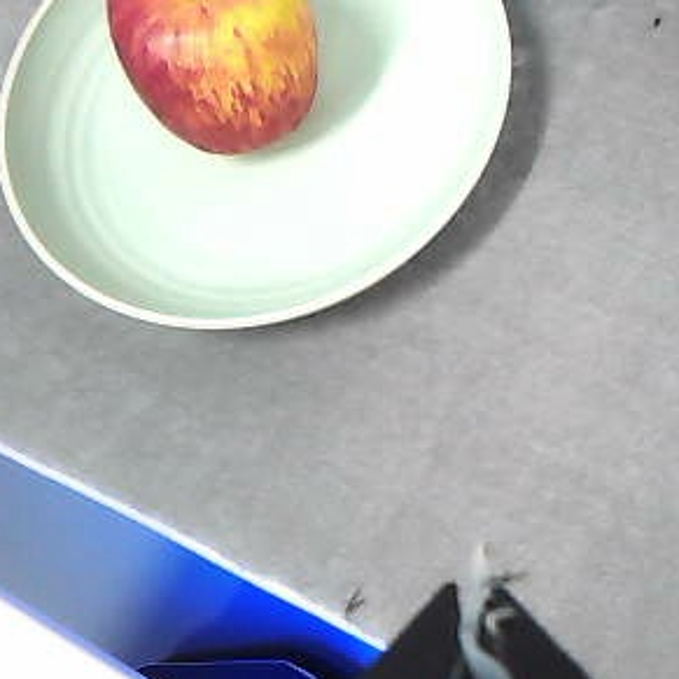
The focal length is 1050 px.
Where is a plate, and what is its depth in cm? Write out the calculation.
Location: (173, 234)
Opposite edges: (3, 183), (506, 16)
Size in the image = sqrt((506 - 3)**2 + (183 - 16)**2) = 530 px
Real size ~ 19.9 cm
Depth = focal length * real size / size in the image = 1050 * 19.9 / 530 = 39.4 cm
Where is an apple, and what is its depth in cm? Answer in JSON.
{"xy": [211, 12], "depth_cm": 35.1}
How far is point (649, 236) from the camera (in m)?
0.380
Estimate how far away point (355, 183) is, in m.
0.401
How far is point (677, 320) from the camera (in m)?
0.368
